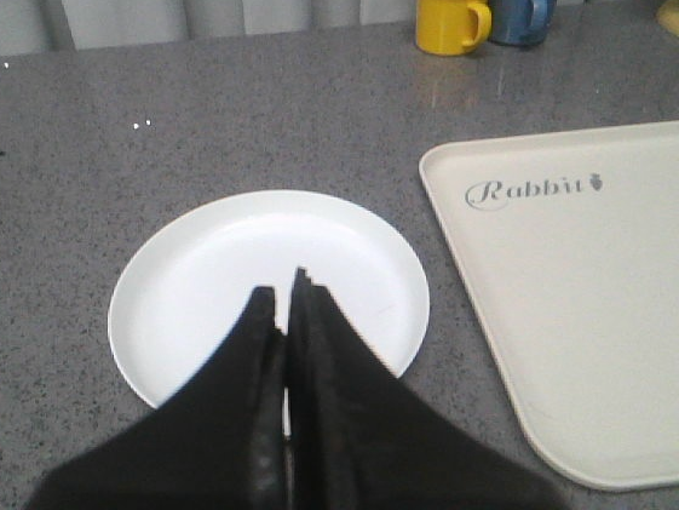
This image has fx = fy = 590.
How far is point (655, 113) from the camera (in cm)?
50.3
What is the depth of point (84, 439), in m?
0.307
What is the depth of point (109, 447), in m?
0.064
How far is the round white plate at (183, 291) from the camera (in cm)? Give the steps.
Actual span ≈ 18.7 cm
Edge pixels: (109, 311), (422, 271)
Span in pixels = sqrt((422 - 109)^2 + (311 - 271)^2) = 316 px
Distance from the camera = focal length * actual span / span in pixels = 590 * 18.7 / 316 = 34.9 cm
